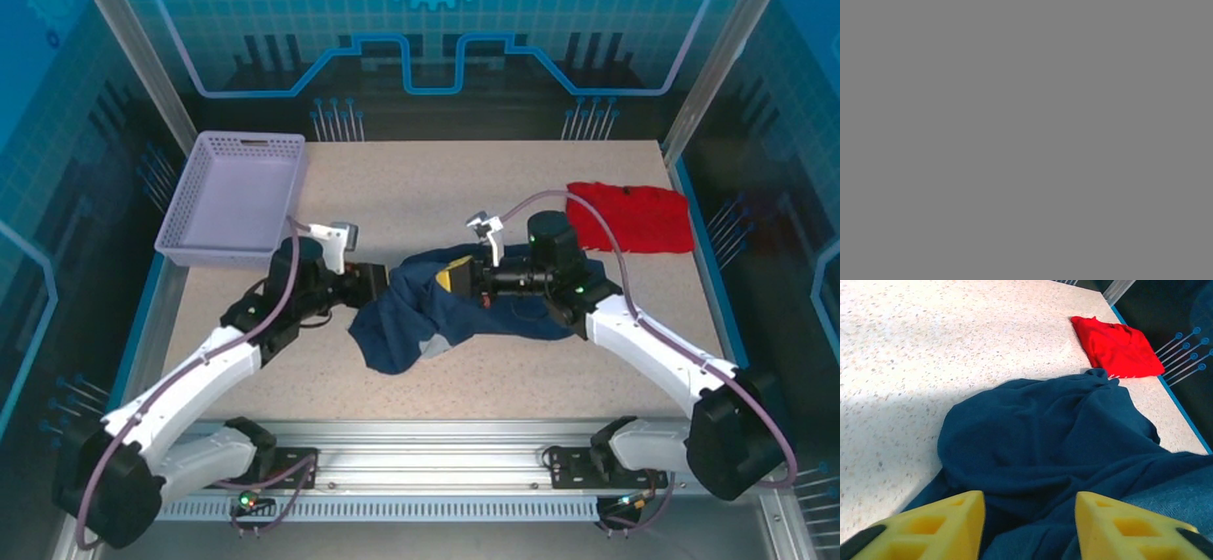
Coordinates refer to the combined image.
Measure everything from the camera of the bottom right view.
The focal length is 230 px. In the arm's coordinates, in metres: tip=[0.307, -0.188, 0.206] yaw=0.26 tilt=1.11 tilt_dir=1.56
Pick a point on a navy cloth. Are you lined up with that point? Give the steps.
Navy cloth: at (1038, 438)
Spot straight below the gripper: (943, 538)
Gap right in the image: about 0.093 m
Gap up in the image: about 0.123 m
Image right, in the arm's axes = (cos(yaw), sin(yaw)) = (cos(0.26), sin(0.26)) = (0.966, 0.257)
Image up, in the arm's axes = (-sin(yaw), cos(yaw)) = (-0.257, 0.966)
Move = gap right * image right + gap up * image up = 0.093 * (0.966, 0.257) + 0.123 * (-0.257, 0.966) = (0.058, 0.143) m
Goal = tip + move = (0.307, -0.188) + (0.058, 0.143) = (0.365, -0.045) m
Distance to move = sqrt(0.058^2 + 0.143^2) = 0.154 m
Lined up (within 0.02 m)? 0.154 >= 0.02, so no
